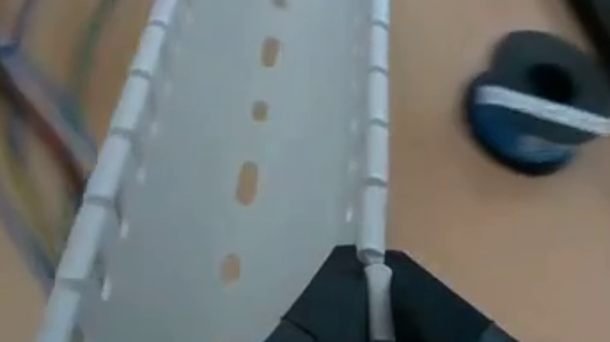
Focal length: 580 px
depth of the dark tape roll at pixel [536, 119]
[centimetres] 27.2
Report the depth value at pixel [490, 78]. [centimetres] 28.0
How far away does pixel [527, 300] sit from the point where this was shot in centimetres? 26.0
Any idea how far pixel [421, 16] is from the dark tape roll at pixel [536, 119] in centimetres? 10.2
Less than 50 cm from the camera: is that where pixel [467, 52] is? yep
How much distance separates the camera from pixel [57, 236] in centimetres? 23.5
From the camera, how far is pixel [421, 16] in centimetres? 33.8
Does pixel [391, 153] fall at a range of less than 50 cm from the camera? yep
